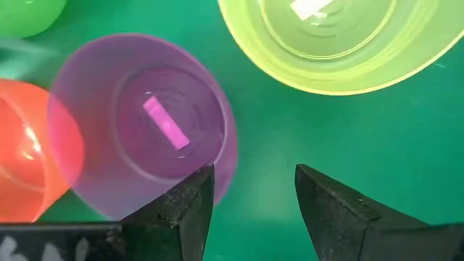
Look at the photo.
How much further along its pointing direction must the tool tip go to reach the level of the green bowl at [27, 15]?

About 7.7 centimetres.

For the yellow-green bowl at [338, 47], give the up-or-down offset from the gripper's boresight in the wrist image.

Jog 5.6 centimetres up.

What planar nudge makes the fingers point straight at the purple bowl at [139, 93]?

That's 8.5 centimetres to the left and 2.2 centimetres up.

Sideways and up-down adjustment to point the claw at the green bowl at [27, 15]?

14.9 centimetres to the left and 7.7 centimetres up.

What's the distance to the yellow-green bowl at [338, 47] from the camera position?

I'd estimate 14.8 centimetres.

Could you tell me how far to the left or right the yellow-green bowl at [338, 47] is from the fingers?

It's 5.6 centimetres to the right.

